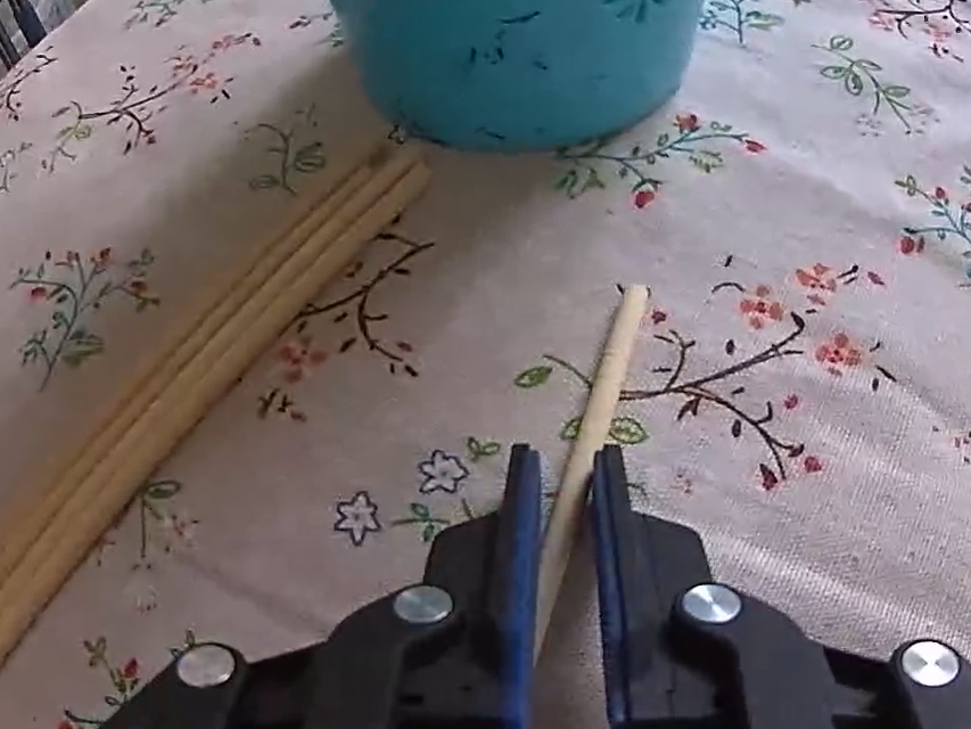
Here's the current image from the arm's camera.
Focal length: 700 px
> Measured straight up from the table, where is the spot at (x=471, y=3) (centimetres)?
4.7 cm
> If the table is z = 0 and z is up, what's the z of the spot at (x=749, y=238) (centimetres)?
0.0 cm
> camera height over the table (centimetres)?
12.6 cm
